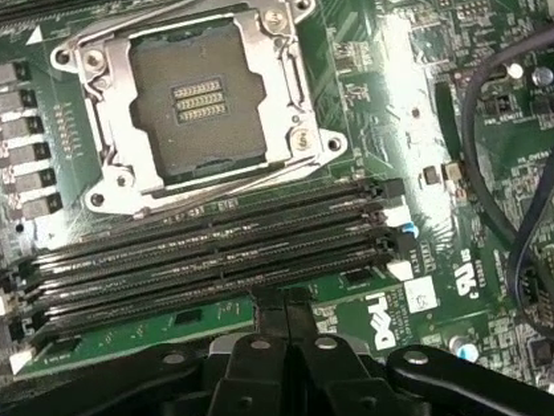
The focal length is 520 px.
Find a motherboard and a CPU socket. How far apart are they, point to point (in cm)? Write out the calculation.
Motherboard: pixel (143, 97), depth: about 19.9 cm
CPU socket: pixel (196, 93), depth: about 20.0 cm
Offset across the image: about 2.0 cm
Depth offset = 20.0 - 19.9 = 0.1 cm
Total distance = sqrt(offset across the image^2 + depth offset^2) = sqrt(2.0^2 + 0.1^2) = 2.0 cm
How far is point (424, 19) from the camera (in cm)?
20.6
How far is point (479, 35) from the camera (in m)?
0.207
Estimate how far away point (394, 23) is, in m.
0.205
